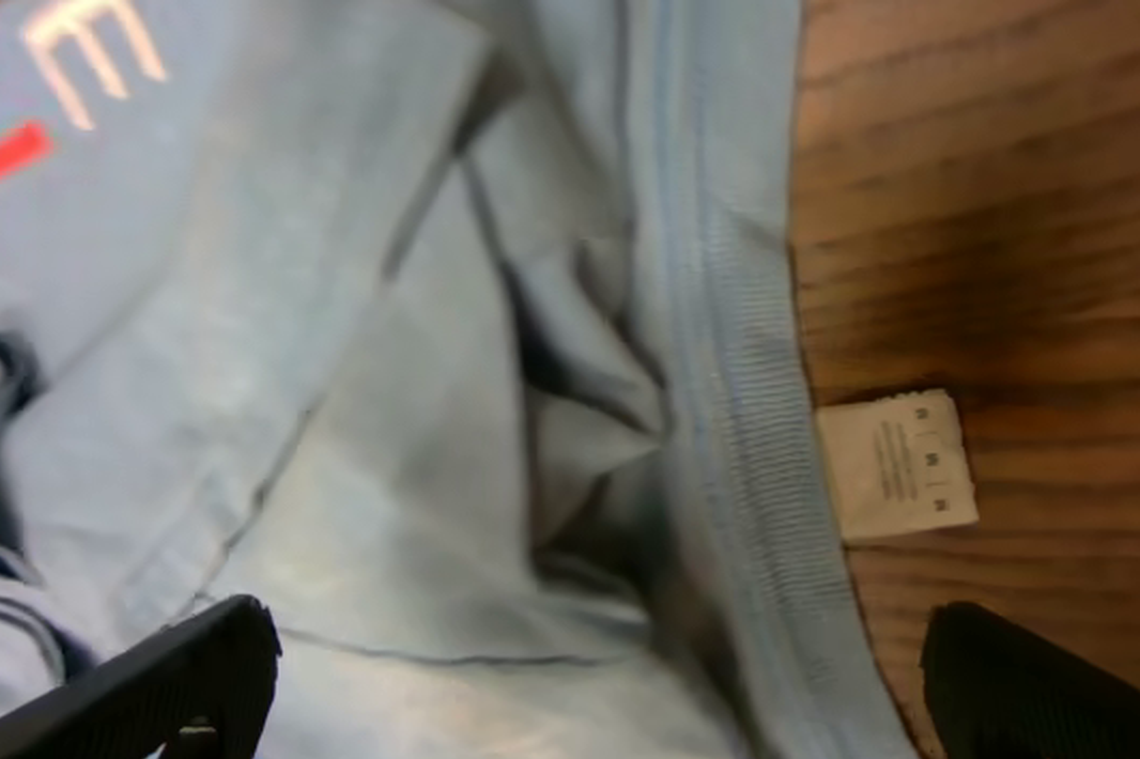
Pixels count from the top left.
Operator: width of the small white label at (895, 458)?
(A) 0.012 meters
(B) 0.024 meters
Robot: B
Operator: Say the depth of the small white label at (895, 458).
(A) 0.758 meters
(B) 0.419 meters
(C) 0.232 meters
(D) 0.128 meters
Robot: D
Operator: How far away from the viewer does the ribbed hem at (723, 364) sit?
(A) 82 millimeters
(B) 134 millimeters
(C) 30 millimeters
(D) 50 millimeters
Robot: B
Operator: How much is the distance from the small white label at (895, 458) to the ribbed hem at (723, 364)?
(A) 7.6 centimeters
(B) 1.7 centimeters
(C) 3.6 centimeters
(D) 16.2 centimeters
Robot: C
